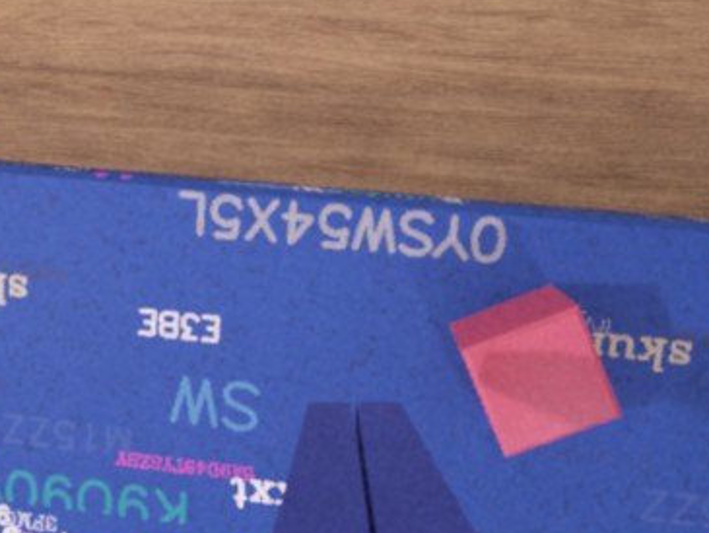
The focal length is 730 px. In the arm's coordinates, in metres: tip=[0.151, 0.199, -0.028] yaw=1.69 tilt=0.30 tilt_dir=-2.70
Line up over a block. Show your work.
Block: pixel (535, 368)
Where the gripper would land: (357, 330)
Error right in the image: about 0.040 m
Error up in the image: about -0.001 m
Image right, in the arm's axes = (cos(yaw), sin(yaw)) = (cos(1.69), sin(1.69)) = (-0.119, 0.993)
Image up, in the arm's axes = (-sin(yaw), cos(yaw)) = (-0.993, -0.119)
Move = error right * image right + error up * image up = 0.040 * (-0.119, 0.993) + (-0.001) * (-0.993, -0.119) = (-0.004, 0.040) m
Target = tip + move = (0.151, 0.199) + (-0.004, 0.040) = (0.147, 0.239) m
Length of the move = sqrt((-0.004)^2 + 0.040^2) = 0.040 m
Lined up to begin with (within 0.02 m)? 0.040 >= 0.02, so no
